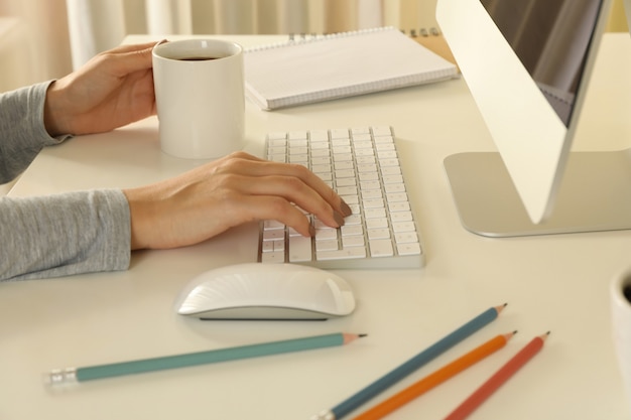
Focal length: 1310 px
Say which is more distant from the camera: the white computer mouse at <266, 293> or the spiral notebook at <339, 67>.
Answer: The spiral notebook
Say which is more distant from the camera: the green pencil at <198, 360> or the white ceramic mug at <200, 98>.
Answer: The white ceramic mug
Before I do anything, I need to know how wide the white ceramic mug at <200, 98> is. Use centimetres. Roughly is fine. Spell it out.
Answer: Seven centimetres
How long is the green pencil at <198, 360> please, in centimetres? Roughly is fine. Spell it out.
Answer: Nineteen centimetres
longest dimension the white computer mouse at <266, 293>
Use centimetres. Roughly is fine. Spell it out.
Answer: Eleven centimetres
